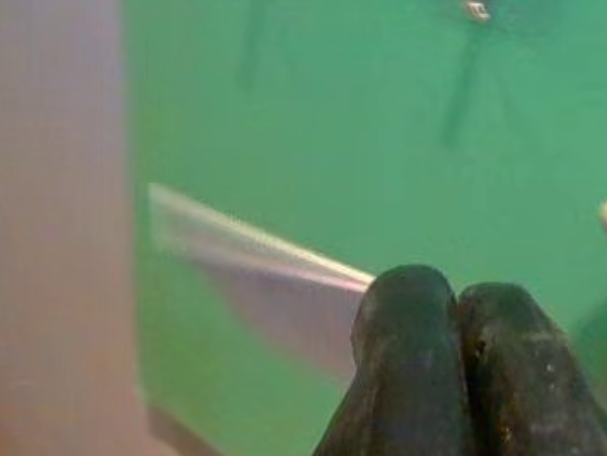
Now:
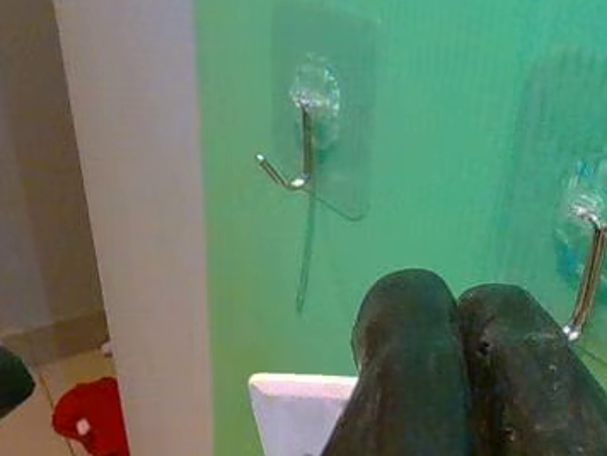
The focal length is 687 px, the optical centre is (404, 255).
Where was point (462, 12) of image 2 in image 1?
out of view
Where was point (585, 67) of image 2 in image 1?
out of view
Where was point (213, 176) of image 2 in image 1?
[128, 6]
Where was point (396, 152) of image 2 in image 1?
out of view
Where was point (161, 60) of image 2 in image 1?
out of view
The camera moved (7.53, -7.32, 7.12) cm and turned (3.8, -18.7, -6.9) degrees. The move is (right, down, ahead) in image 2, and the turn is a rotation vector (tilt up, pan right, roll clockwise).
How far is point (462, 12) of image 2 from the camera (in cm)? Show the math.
In image 1: out of view, so can't triangulate
Estimated depth ≈ 14.9 cm
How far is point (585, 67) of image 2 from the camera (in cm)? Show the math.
In image 1: out of view, so can't triangulate
Estimated depth ≈ 12.8 cm
